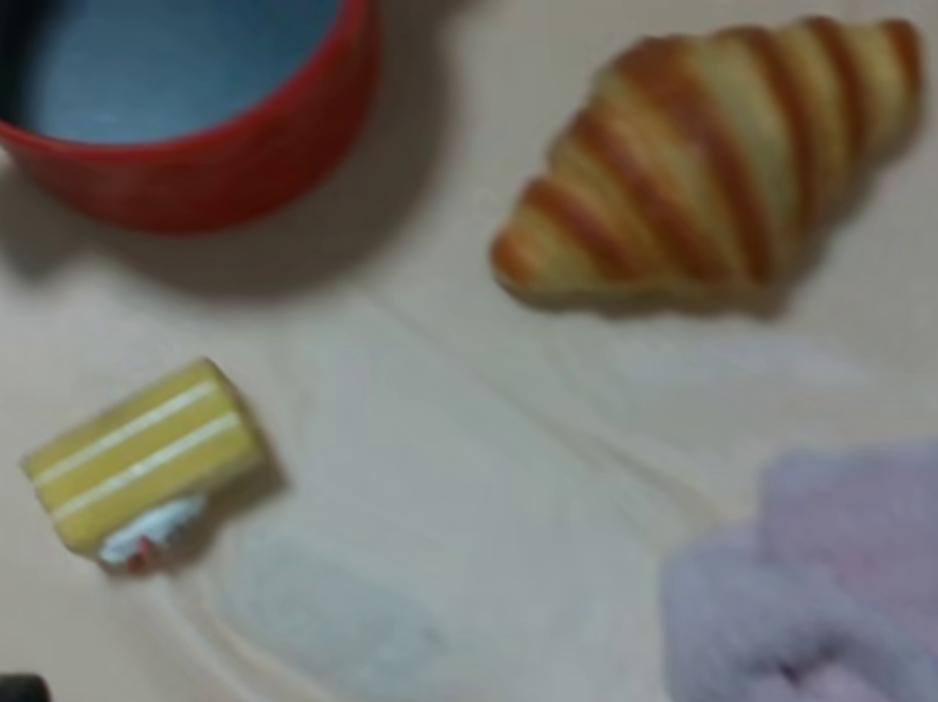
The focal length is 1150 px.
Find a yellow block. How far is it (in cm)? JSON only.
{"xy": [182, 438], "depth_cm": 34.2}
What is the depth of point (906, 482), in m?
0.286
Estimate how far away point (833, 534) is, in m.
0.283
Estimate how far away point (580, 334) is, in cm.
37.2
